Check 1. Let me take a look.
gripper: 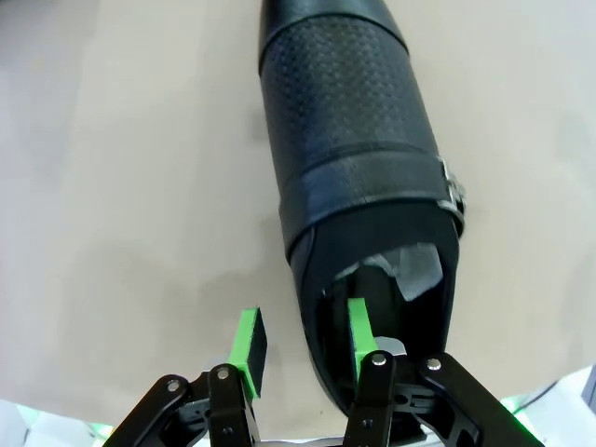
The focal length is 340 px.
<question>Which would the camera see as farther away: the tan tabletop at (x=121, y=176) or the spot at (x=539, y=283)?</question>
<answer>The spot at (x=539, y=283).</answer>
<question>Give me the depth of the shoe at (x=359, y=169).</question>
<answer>12.1 cm.</answer>
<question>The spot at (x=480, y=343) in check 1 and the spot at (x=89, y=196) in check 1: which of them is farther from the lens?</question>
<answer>The spot at (x=480, y=343) in check 1.</answer>
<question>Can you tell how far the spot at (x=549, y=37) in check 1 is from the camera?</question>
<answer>18.7 cm.</answer>
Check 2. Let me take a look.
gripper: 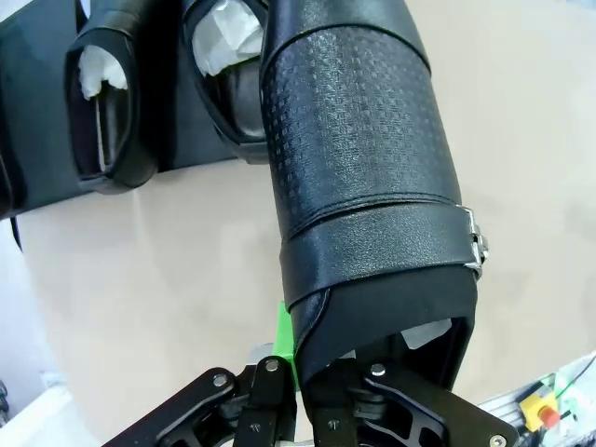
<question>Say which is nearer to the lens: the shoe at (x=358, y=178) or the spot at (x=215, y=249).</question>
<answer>The shoe at (x=358, y=178).</answer>
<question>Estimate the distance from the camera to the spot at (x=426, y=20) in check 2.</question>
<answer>35.4 cm.</answer>
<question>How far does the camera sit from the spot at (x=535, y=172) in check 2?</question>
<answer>37.2 cm.</answer>
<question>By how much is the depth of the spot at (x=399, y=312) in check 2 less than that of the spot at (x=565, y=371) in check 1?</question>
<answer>17.5 cm.</answer>
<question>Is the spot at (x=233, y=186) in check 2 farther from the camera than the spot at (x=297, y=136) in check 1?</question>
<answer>Yes.</answer>
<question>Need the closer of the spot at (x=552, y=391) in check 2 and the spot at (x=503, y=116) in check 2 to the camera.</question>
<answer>The spot at (x=503, y=116) in check 2.</answer>
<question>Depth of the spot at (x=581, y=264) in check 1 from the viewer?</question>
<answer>23.4 cm.</answer>
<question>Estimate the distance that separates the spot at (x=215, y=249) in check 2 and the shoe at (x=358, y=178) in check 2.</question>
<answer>31.3 cm.</answer>
